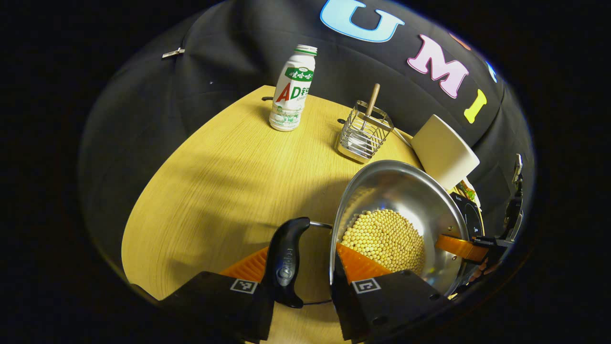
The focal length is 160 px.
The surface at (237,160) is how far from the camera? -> Maybe 8.4in.
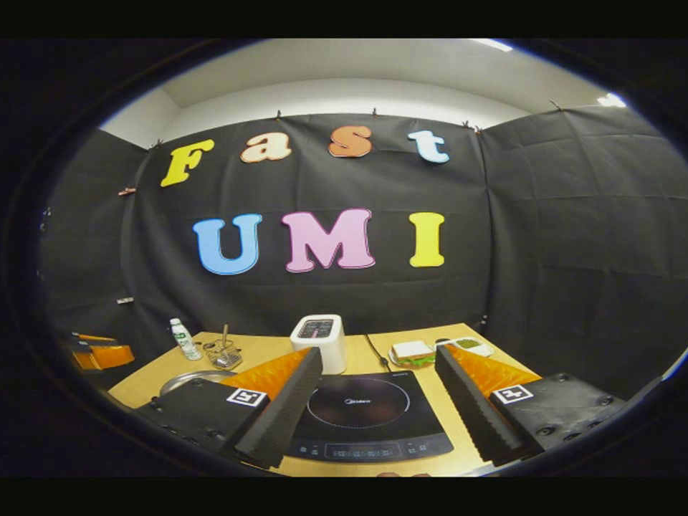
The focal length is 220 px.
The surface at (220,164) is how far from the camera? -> Maybe 31.8in.
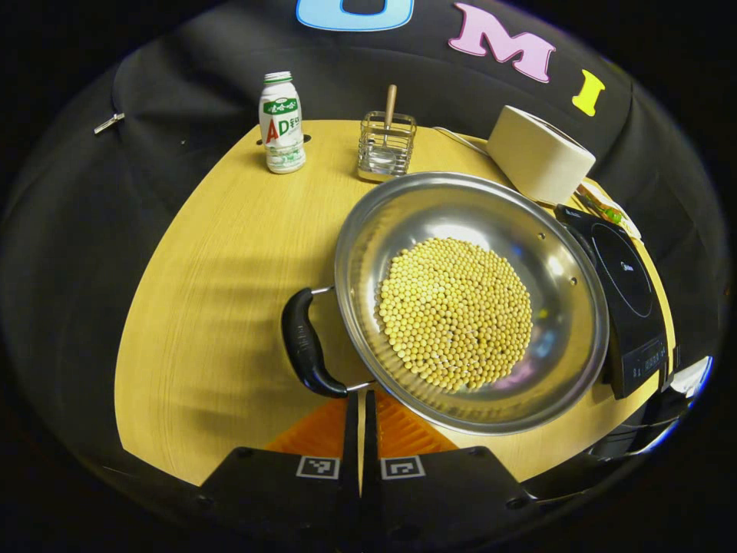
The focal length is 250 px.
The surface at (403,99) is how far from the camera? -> Maybe 20.7in.
